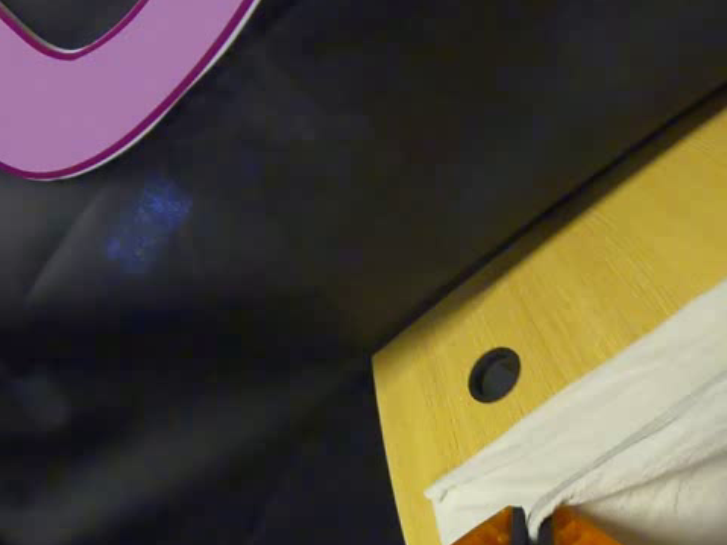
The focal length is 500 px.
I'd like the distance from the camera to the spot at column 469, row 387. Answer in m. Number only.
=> 0.405
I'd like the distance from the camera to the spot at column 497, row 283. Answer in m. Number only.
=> 0.450
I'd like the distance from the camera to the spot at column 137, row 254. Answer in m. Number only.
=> 0.362
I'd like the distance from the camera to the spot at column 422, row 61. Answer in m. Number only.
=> 0.290
